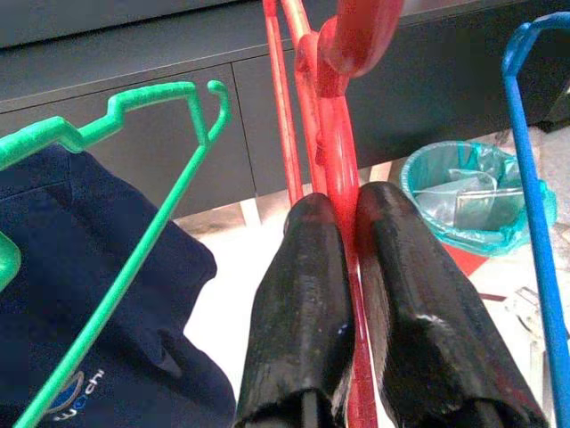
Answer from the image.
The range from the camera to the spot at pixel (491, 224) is 0.674 metres.
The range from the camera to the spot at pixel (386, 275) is 0.064 metres.
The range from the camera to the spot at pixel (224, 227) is 1.015 metres.
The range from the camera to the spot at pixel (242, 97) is 0.589 metres.
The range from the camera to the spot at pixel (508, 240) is 0.631 metres.
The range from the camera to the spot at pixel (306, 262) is 0.065 metres.
